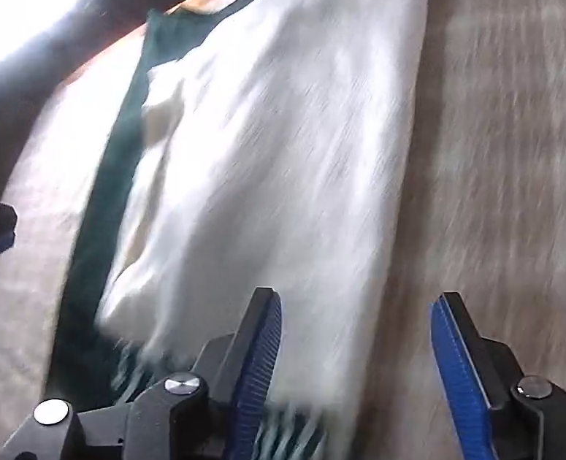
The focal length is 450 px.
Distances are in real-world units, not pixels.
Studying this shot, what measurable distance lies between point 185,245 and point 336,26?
133mm

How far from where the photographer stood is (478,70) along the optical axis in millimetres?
161

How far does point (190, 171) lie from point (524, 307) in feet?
0.575

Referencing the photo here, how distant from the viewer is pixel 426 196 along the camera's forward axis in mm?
157

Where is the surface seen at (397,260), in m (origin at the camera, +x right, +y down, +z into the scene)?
(0.040, 0.011, 0.154)

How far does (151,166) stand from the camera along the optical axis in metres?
0.268

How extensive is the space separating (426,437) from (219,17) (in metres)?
0.300

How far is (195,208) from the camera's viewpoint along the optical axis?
0.718 feet

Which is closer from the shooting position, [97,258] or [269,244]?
[269,244]

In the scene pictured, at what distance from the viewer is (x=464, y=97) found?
0.160m

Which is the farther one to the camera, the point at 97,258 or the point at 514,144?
the point at 97,258

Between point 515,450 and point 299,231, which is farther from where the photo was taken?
point 299,231

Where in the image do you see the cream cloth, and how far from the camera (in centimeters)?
[287,129], 21.1 centimeters

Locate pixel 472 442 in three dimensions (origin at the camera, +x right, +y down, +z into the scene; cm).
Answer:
(3.3, 4.0, 7.1)

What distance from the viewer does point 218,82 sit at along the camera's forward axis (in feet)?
0.849

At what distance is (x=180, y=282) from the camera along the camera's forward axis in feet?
0.681

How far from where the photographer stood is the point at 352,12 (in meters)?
0.211

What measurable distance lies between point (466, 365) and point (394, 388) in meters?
0.063
